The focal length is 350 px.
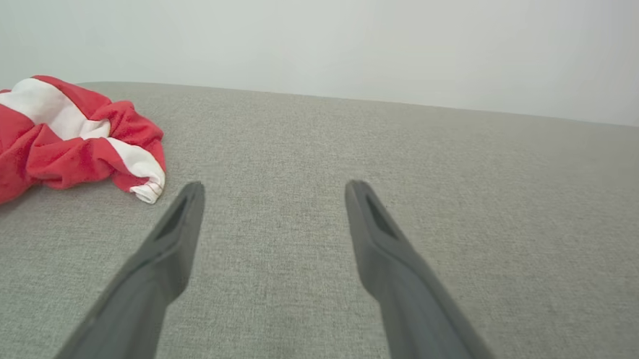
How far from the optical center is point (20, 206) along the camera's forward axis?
0.23m

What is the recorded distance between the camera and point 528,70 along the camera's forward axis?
0.68m

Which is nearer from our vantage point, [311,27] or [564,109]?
[311,27]

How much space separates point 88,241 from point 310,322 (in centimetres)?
15.3

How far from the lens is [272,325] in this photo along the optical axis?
0.640ft

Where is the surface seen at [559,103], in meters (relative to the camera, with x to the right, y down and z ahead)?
(0.453, -0.144, 0.722)

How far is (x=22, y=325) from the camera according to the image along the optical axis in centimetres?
16.8

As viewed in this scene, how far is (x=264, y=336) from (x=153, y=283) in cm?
13.4

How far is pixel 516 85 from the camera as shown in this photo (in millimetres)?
692

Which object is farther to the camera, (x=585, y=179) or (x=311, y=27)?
(x=311, y=27)

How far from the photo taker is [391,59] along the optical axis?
25.30 inches

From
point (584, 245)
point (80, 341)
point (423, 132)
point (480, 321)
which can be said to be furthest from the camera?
point (423, 132)

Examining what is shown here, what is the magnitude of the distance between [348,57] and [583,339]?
525mm

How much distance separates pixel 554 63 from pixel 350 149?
0.54 meters

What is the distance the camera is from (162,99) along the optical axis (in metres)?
0.40

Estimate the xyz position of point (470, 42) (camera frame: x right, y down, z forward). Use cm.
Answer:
(25.7, -23.6, 64.0)

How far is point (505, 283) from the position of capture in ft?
0.80

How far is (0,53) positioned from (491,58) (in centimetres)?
88.1

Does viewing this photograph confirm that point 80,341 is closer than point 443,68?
Yes

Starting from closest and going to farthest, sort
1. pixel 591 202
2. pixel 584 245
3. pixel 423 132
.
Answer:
pixel 584 245
pixel 591 202
pixel 423 132

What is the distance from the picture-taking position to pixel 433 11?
60.5 centimetres

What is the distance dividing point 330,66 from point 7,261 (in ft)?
1.82

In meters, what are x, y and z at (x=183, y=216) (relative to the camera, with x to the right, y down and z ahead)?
(-0.035, 0.010, 0.088)
